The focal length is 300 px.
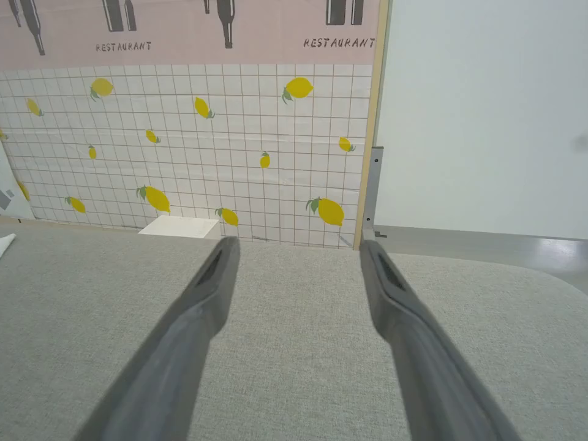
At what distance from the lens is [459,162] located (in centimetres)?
97.2

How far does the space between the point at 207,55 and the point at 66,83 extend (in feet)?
1.557

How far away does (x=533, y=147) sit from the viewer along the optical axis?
91.5 cm

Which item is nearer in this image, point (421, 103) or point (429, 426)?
point (429, 426)

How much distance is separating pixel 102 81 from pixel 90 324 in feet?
2.765

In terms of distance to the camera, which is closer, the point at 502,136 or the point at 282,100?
the point at 282,100

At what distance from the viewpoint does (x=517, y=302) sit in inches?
14.06

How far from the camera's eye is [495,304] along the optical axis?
351 mm

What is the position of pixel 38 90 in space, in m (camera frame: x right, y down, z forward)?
(-0.809, -0.410, 0.902)

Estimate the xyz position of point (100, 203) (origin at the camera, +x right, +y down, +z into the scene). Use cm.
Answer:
(-69.9, -6.3, 106.2)

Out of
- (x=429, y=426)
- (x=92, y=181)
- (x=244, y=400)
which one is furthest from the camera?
(x=92, y=181)

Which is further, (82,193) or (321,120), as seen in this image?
(82,193)

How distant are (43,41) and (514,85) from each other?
137.6cm

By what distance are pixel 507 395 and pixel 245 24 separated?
0.860 meters

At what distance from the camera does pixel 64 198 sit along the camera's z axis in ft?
3.540

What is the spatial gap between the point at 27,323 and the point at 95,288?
7.2 centimetres

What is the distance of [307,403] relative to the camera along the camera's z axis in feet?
0.761

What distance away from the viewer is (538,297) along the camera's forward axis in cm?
37.1

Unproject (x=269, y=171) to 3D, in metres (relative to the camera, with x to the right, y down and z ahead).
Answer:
(-0.075, -0.149, 0.904)

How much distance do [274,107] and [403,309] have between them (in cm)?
81.6

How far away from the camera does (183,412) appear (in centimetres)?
6.5

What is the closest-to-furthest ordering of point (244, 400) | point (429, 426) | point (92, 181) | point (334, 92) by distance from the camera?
point (429, 426) < point (244, 400) < point (334, 92) < point (92, 181)

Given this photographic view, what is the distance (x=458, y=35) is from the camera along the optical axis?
82.5cm
